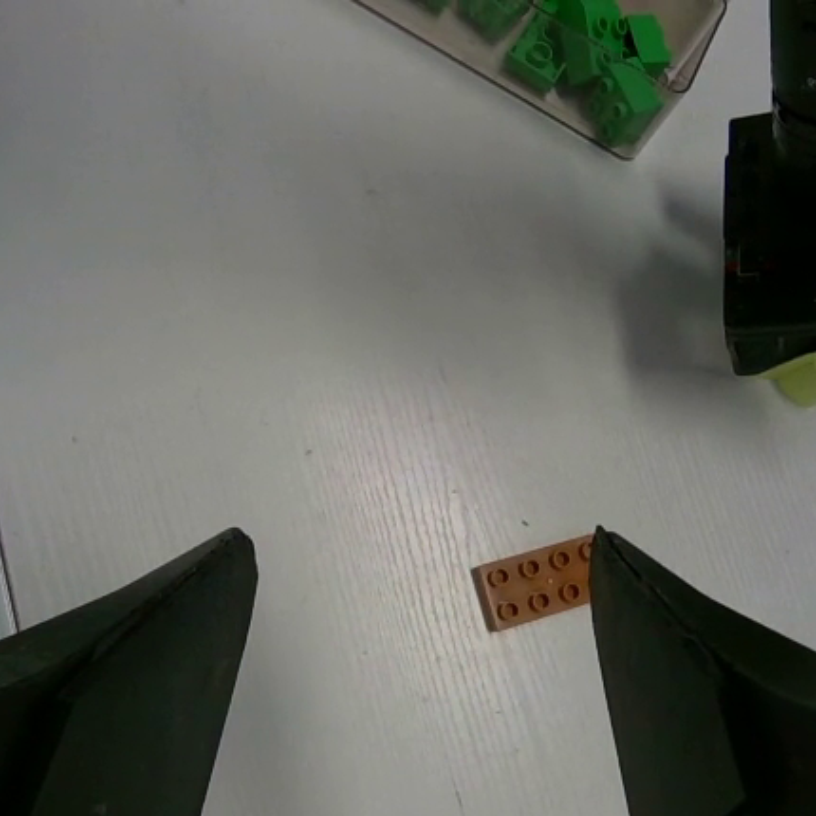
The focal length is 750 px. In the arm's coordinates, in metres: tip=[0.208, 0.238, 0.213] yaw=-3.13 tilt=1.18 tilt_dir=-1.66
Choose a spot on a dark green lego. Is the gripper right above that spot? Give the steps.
Dark green lego: at (534, 61)
Going straight down, the gripper lands at: (327, 621)
Offset right in the image ≈ 0.096 m
Offset up in the image ≈ 0.310 m
Image right, in the arm's axes = (cos(yaw), sin(yaw)) = (cos(-3.13), sin(-3.13)) = (-1.000, -0.012)
Image up, in the arm's axes = (-sin(yaw), cos(yaw)) = (0.012, -1.000)
Move = offset right × image right + offset up × image up = 0.096 × (-1.000, -0.012) + 0.310 × (0.012, -1.000) = (-0.092, -0.311) m
New position = tip + move = (0.208, 0.238) + (-0.092, -0.311) = (0.116, -0.073) m
Distance to move = √((-0.092)² + (-0.311)²) = 0.324 m
Lined up (within 0.02 m)? 0.324 ≥ 0.02, so no
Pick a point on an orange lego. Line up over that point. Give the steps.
Orange lego: at (530, 587)
Going straight down, the gripper lands at: (327, 621)
Offset right in the image ≈ 0.093 m
Offset up in the image ≈ 0.018 m
Image right, in the arm's axes = (cos(yaw), sin(yaw)) = (cos(-3.13), sin(-3.13)) = (-1.000, -0.012)
Image up, in the arm's axes = (-sin(yaw), cos(yaw)) = (0.012, -1.000)
Move = offset right × image right + offset up × image up = 0.093 × (-1.000, -0.012) + 0.018 × (0.012, -1.000) = (-0.093, -0.019) m
New position = tip + move = (0.208, 0.238) + (-0.093, -0.019) = (0.115, 0.219) m
Distance to move = √((-0.093)² + (-0.019)²) = 0.095 m
Lined up before moving (within 0.02 m)? 0.095 ≥ 0.02, so no
